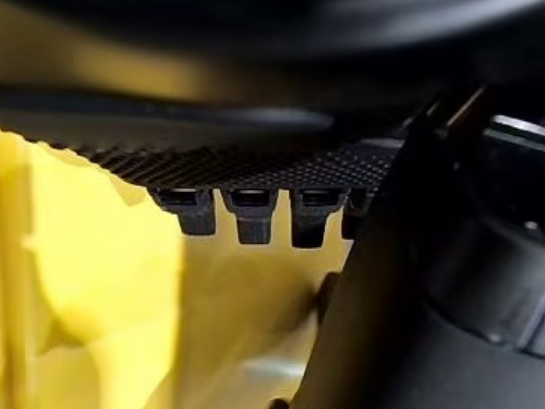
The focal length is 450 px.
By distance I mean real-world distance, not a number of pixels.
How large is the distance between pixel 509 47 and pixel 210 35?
0.03 metres

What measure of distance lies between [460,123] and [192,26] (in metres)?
0.03

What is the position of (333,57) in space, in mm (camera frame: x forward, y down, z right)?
(53, -16, 7)

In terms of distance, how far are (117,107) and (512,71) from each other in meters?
0.05

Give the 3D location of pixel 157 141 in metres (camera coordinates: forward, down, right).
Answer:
(0.067, -0.009, -0.016)

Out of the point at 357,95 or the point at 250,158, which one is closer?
the point at 357,95

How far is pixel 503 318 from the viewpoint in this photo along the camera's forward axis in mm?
46

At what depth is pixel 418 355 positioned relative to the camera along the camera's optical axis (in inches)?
1.98

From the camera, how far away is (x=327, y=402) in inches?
2.49

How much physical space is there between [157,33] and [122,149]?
0.02 meters

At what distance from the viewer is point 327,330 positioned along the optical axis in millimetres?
69

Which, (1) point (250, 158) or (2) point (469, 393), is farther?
(1) point (250, 158)

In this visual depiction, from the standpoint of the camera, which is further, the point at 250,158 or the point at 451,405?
the point at 250,158

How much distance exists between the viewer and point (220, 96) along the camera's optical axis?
2.27 inches

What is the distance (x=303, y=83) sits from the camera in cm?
5.6

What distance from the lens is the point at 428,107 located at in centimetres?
6.0

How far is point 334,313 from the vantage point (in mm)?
67

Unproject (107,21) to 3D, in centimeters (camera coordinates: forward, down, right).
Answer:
(5.3, -1.9, -1.8)

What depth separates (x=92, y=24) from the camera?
5.4cm
